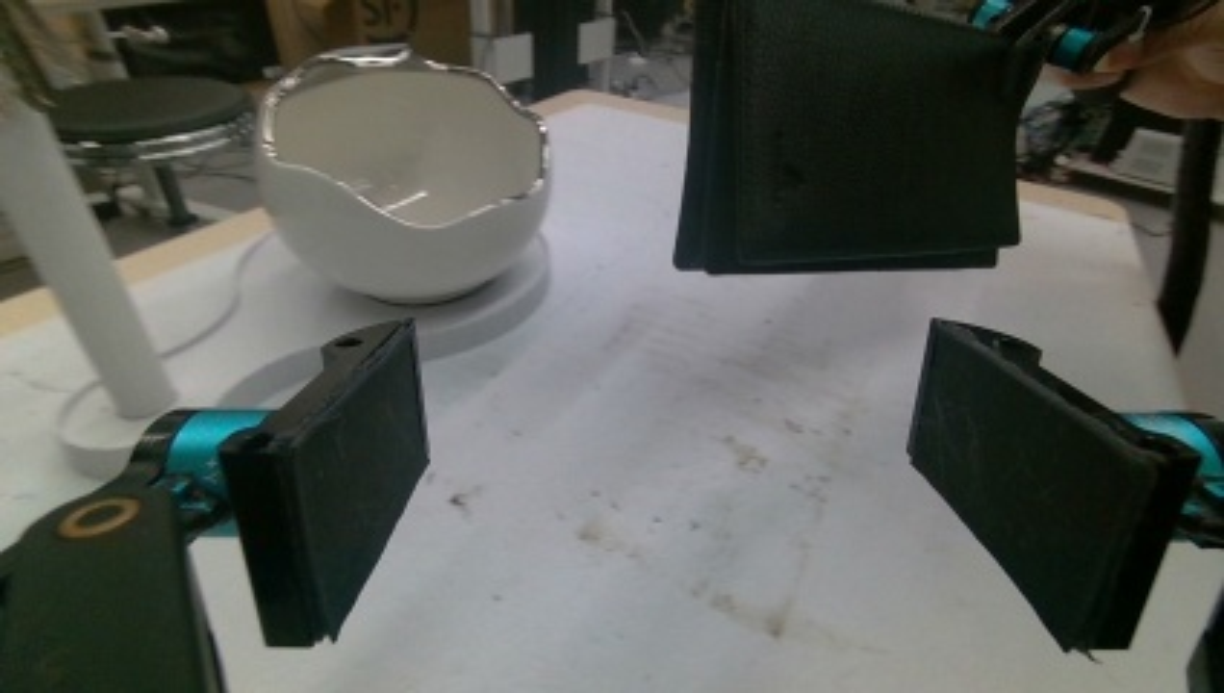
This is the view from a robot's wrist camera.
Q: Would the bowl located at (402,151) make it through a 9 in-wide passage? (yes/no)
A: Yes
